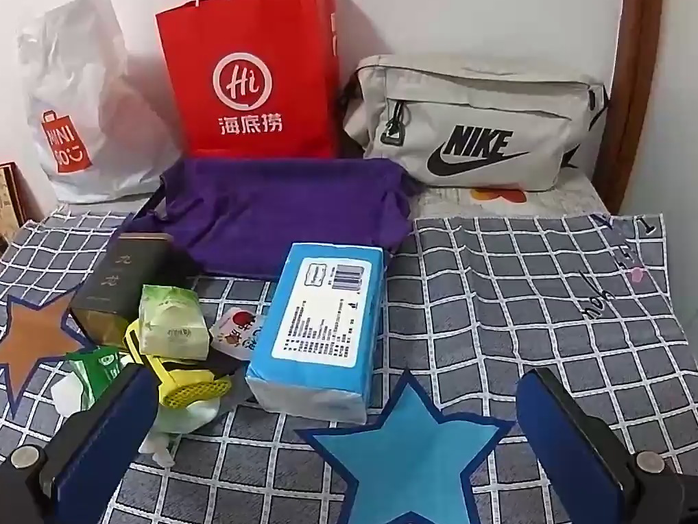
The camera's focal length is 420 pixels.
1. What's smaller in real life, the grey Nike bag located at x=452, y=119 or the blue tissue pack located at x=312, y=363?
the blue tissue pack
2. With respect to the image's vertical axis, is the purple towel located at x=235, y=215 displaced down or up from the grey Nike bag located at x=452, y=119?
down
3. Locate the blue tissue pack located at x=312, y=363 first; is the grey Nike bag located at x=452, y=119 on its left or right side in the image?
right
